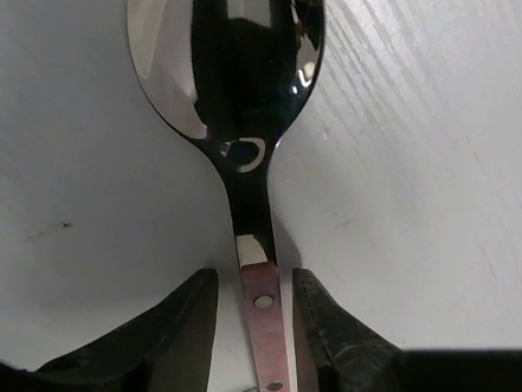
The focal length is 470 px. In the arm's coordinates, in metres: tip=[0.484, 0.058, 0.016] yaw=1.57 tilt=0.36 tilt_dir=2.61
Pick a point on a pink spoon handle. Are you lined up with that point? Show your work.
Pink spoon handle: at (261, 281)
Going straight down, the gripper lands at: (252, 278)
Offset right in the picture ≈ 0.002 m
Offset up in the picture ≈ 0.003 m
Picture right, in the arm's axes = (cos(yaw), sin(yaw)) = (cos(1.57), sin(1.57)) = (0.001, 1.000)
Picture up, in the arm's axes = (-sin(yaw), cos(yaw)) = (-1.000, 0.001)
Move = offset right · picture right + offset up · picture up = 0.002 · (0.001, 1.000) + 0.003 · (-1.000, 0.001) = (-0.003, 0.002) m
Goal = tip + move = (0.484, 0.058) + (-0.003, 0.002) = (0.481, 0.060) m
Length of the move = √((-0.003)² + 0.002²) = 0.004 m
Lined up (within 0.02 m)? 0.004 < 0.02, so yes
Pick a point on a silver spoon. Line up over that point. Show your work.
Silver spoon: at (226, 20)
Going straight down, the gripper lands at: (252, 278)
Offset right in the picture ≈ -0.005 m
Offset up in the picture ≈ 0.079 m
Picture right, in the arm's axes = (cos(yaw), sin(yaw)) = (cos(1.57), sin(1.57)) = (0.001, 1.000)
Picture up, in the arm's axes = (-sin(yaw), cos(yaw)) = (-1.000, 0.001)
Move = offset right · picture right + offset up · picture up = -0.005 · (0.001, 1.000) + 0.079 · (-1.000, 0.001) = (-0.079, -0.005) m
Goal = tip + move = (0.484, 0.058) + (-0.079, -0.005) = (0.405, 0.053) m
Length of the move = √((-0.079)² + (-0.005)²) = 0.079 m
Already lined up (within 0.02 m)? 0.079 ≥ 0.02, so no
